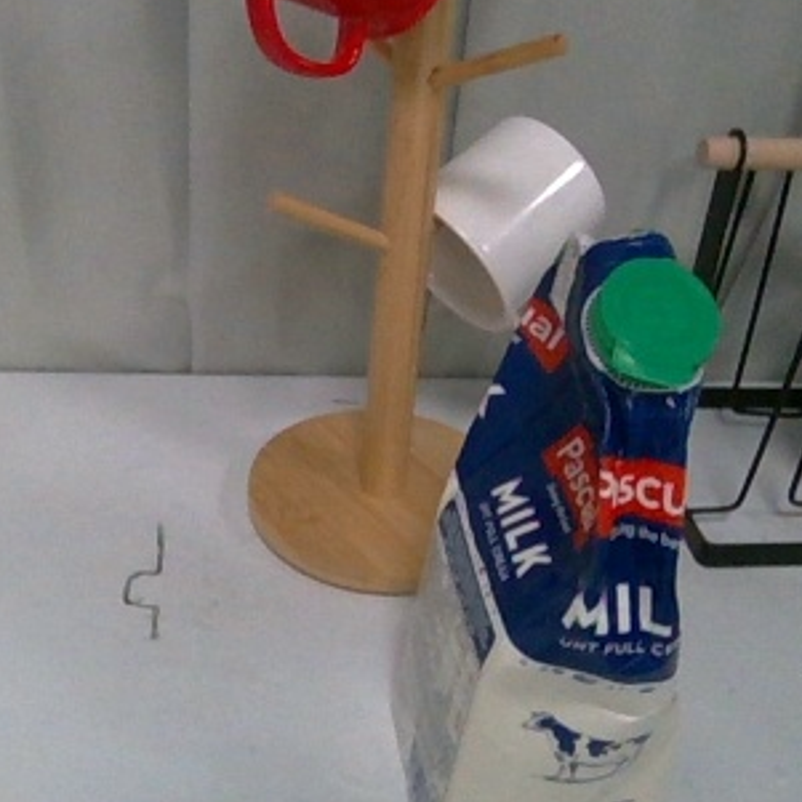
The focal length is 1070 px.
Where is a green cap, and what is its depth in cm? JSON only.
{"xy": [654, 313], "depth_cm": 25.3}
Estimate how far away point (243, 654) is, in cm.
42.8
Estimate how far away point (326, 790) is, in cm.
37.5
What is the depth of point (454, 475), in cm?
34.8
